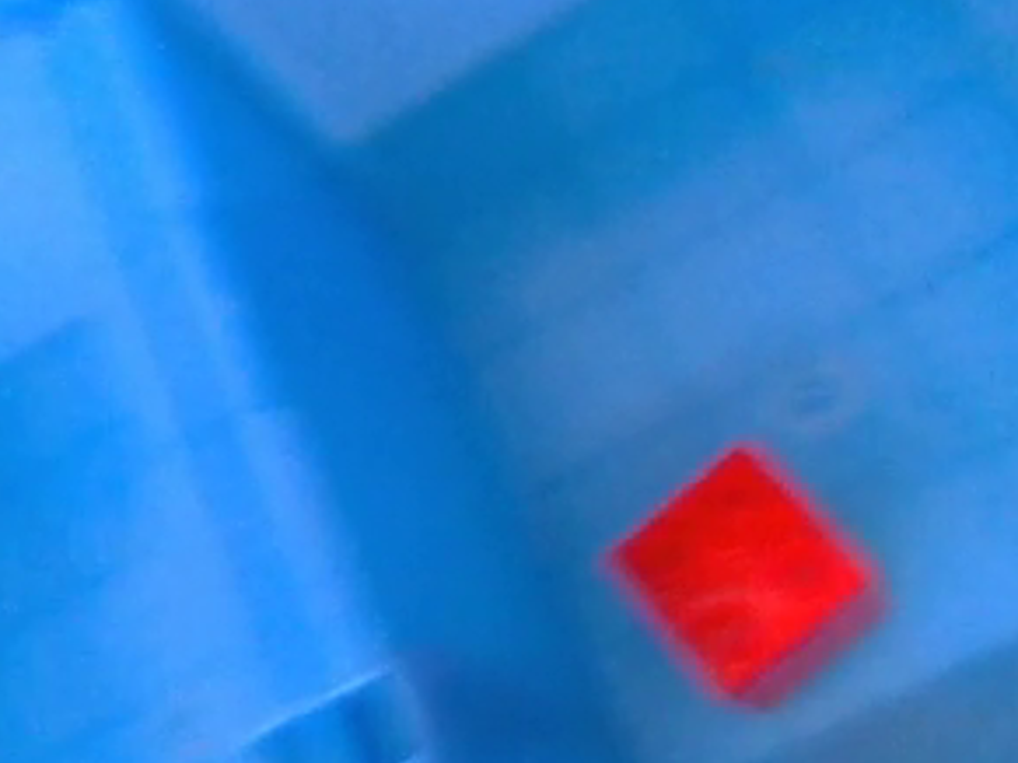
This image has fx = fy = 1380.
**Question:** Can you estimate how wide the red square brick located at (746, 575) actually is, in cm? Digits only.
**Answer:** 3.9

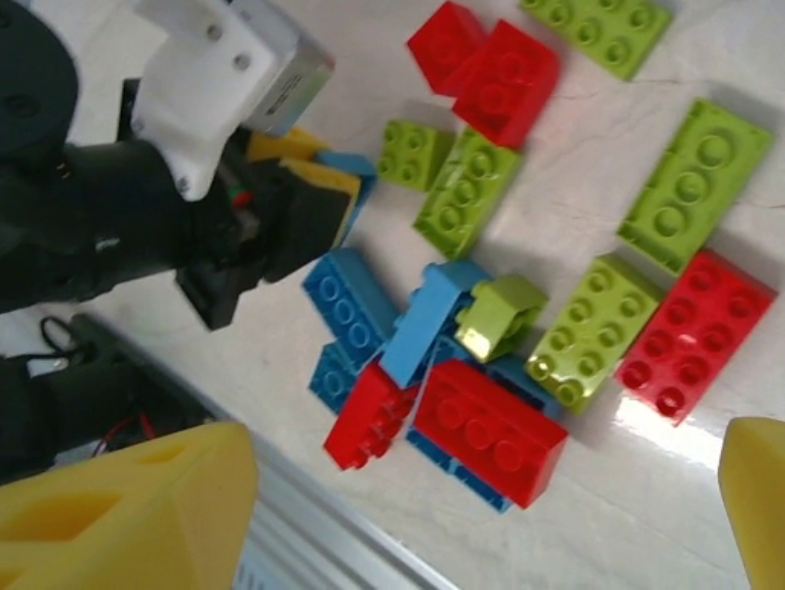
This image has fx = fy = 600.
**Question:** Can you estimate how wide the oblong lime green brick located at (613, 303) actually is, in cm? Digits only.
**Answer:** 3.0

